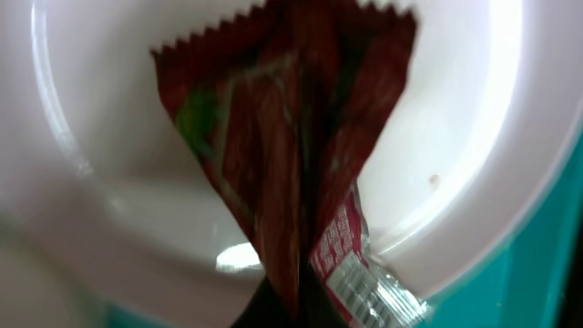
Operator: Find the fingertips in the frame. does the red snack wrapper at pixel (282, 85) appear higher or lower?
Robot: higher
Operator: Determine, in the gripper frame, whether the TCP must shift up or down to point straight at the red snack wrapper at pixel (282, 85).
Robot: up
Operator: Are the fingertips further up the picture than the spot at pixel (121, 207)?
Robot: no
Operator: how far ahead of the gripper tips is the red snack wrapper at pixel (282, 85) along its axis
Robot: 15 millimeters
